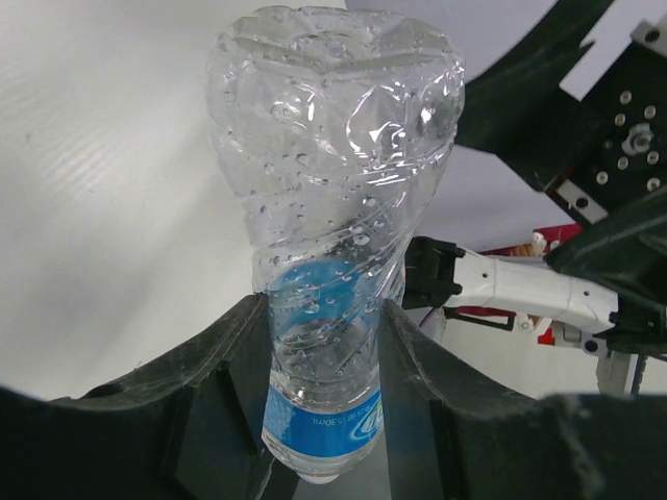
- i need the depth for the spot at <151, 242>
Tell me briefly.
- Estimated at 13.1 in.
- What's the distance to the spot at <509, 355> from the camera position? Tell me briefly.
- Approximately 101.5 in.
- Is it the spot at <339, 123> or the spot at <602, 127> that's farther from the camera? Answer in a sentence.
- My answer is the spot at <602, 127>.
- Tell me the distance from the viewpoint to the spot at <96, 361>. Tell me briefly.
- 11.6 in from the camera.
- From this vantage point, how far off is the spot at <154, 40>? Tell me briefly.
- Maybe 13.2 in.
